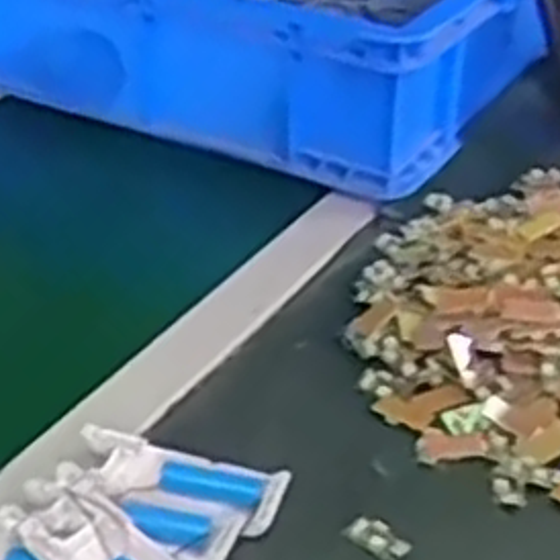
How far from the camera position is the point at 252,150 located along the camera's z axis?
833mm

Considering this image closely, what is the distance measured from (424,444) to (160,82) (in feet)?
1.163

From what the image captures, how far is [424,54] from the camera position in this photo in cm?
76.9

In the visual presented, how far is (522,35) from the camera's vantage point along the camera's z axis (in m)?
0.888

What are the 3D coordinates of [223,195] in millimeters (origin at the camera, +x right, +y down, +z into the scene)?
(-40, -60, 881)

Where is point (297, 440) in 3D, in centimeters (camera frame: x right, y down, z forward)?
(0.9, 7.9, 59.6)

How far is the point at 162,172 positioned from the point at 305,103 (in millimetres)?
148

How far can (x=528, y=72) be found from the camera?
0.927 m

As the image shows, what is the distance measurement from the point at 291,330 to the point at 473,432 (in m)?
0.124

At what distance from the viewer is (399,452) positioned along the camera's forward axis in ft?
1.981

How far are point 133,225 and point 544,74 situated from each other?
13.05 inches

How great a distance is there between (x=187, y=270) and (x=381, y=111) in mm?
248

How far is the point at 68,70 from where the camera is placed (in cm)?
88.5

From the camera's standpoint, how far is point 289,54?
30.89 inches

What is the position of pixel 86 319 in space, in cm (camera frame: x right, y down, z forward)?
(-16.2, 3.4, 102.4)

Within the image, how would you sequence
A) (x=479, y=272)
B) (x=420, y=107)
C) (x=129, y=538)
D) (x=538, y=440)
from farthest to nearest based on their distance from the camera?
(x=420, y=107), (x=479, y=272), (x=538, y=440), (x=129, y=538)

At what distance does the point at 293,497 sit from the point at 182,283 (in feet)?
1.370

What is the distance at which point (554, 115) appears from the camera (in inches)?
37.41

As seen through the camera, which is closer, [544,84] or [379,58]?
[379,58]

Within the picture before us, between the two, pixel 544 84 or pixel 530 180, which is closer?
pixel 530 180

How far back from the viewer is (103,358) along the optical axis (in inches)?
40.97

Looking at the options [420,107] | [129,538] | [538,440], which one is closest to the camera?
[129,538]

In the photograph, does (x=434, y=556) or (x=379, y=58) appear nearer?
(x=434, y=556)
